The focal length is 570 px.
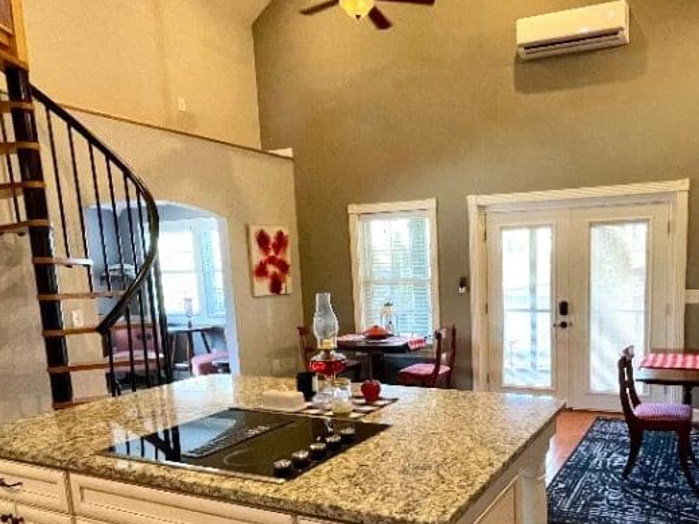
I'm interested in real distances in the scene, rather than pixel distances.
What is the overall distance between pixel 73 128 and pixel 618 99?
13.1ft

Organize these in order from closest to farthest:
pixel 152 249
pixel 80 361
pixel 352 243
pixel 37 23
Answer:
pixel 152 249 < pixel 80 361 < pixel 37 23 < pixel 352 243

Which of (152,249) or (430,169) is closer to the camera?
(152,249)

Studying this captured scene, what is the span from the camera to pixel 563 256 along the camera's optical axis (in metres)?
4.94

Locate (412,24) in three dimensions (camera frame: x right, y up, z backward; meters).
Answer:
(0.68, 2.19, -5.67)

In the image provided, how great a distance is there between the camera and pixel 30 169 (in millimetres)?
3767

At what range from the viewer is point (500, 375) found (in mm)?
5349

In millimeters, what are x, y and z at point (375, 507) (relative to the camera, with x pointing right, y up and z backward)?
(60, -541, -1206)

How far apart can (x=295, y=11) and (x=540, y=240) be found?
136 inches

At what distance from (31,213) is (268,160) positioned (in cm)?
280

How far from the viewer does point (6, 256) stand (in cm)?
419

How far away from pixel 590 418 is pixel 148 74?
5.04m

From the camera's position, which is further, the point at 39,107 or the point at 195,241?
the point at 195,241

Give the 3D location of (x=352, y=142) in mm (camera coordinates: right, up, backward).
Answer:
(111, 1176, -6094)

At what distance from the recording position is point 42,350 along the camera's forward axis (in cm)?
430

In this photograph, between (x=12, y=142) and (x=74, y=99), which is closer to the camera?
(x=12, y=142)

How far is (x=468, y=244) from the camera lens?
5.44 metres

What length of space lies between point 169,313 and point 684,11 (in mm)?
6987

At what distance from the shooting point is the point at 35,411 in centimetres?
423

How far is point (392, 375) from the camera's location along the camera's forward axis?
5741mm

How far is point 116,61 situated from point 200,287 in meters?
3.19

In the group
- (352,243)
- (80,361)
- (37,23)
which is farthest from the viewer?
(352,243)

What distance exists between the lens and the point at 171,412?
223 centimetres
